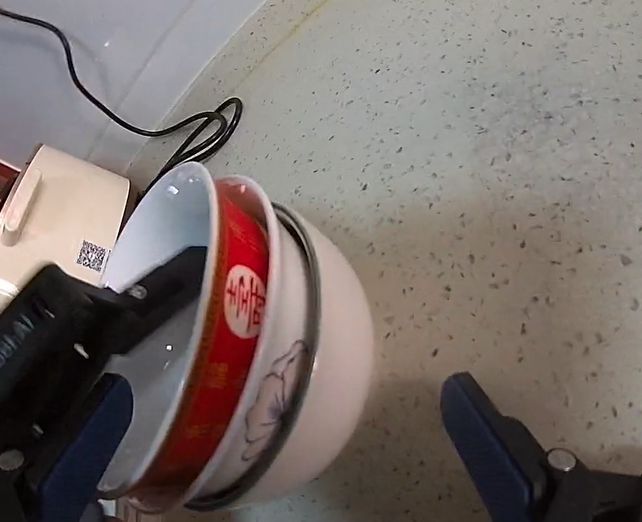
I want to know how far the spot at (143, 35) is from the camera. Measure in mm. approx. 333 millimeters
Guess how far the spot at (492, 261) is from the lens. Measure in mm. approx. 124 millimeters
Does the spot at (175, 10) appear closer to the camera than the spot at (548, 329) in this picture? no
